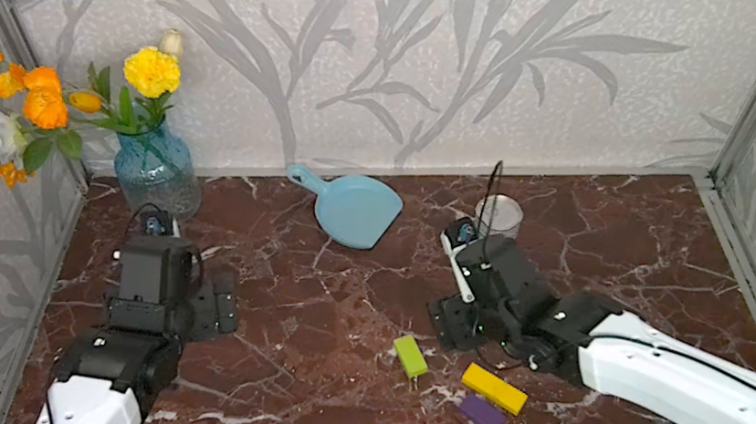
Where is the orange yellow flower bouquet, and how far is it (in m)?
(52, 118), 0.808 m
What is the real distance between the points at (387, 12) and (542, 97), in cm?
31.6
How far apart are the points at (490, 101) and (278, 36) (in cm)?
37.8
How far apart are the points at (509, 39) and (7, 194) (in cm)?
82.6
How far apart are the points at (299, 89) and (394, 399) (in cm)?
53.5
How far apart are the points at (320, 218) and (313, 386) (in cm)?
29.8
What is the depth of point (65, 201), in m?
1.24
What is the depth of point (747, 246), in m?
1.18
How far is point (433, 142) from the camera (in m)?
1.23
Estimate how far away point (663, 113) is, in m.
1.18
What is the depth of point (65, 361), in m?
0.55
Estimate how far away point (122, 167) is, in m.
1.09
